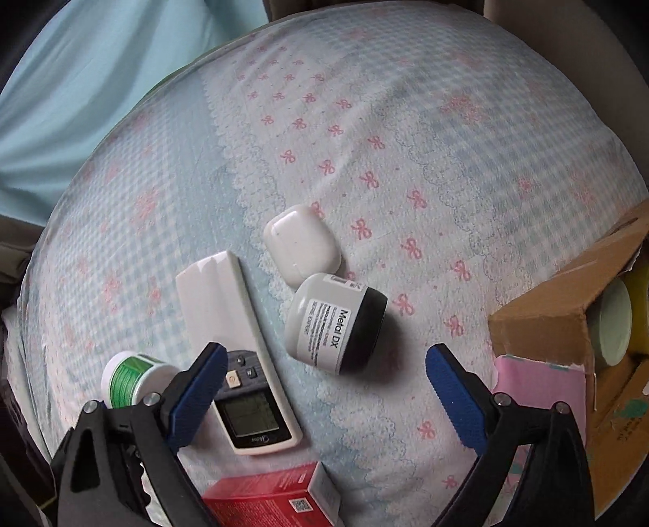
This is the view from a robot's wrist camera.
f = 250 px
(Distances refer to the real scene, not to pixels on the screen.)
Input: I'm wondering how far the spot at pixel (283, 76) is from the spot at pixel (494, 401). Roughly is fine.
Output: 34 centimetres
Input: camera to the spot at pixel (484, 371) distance pls
Roughly is fine.
Output: 14 centimetres
Input: What's the z-distance of the spot at pixel (369, 206) from the camera? Roughly is fine.
Output: 18 centimetres
Input: Could you estimate how far the spot at pixel (242, 325) is from the camera? Roughly is fine.
Output: 17 centimetres
Input: Find the distance between the spot at pixel (297, 443) and the camera. Roughly is fine.
Output: 15 centimetres
Input: Please report the distance between the lens and the spot at pixel (278, 220). Roughly is fine.
Output: 17 centimetres
